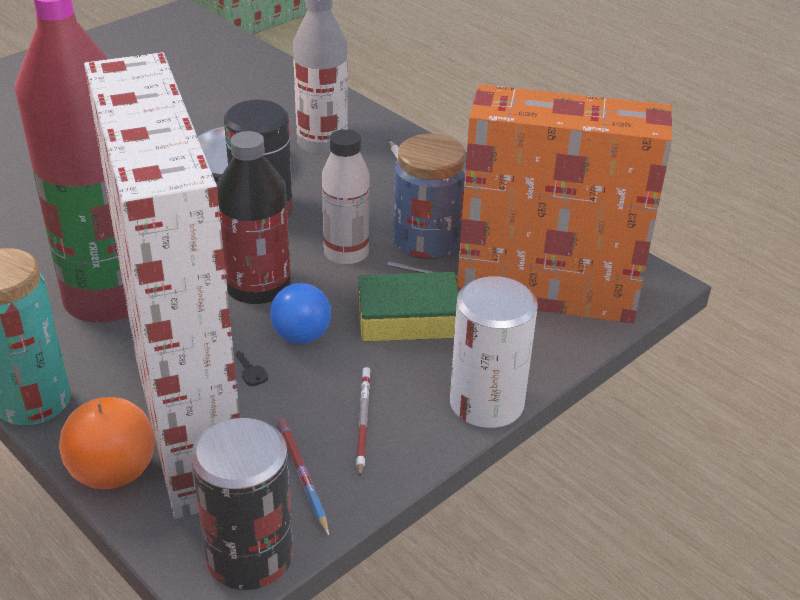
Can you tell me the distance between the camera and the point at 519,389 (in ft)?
3.026

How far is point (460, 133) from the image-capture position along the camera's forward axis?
282.1 centimetres

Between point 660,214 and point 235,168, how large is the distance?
1.739 m

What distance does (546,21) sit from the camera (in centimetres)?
335.7

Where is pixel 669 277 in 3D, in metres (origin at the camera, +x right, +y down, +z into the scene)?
(0.277, -0.023, 1.116)

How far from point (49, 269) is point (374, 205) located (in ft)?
1.151

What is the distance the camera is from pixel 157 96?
770 millimetres

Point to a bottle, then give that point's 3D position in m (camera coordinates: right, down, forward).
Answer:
[345, 200], at (-0.054, -0.098, 1.071)

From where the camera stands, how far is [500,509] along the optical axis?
6.079 ft

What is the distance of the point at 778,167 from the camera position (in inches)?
107.39

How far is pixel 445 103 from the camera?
9.653 ft

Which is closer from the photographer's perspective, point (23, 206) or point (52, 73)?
point (52, 73)

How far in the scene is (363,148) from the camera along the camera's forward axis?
4.259 ft

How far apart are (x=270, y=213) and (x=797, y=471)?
1.302 meters

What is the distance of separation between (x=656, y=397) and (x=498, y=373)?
1252 mm

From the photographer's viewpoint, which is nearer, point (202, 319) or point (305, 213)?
point (202, 319)

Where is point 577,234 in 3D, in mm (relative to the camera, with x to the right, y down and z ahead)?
(164, -61, 1004)

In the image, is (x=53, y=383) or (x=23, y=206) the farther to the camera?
(x=23, y=206)
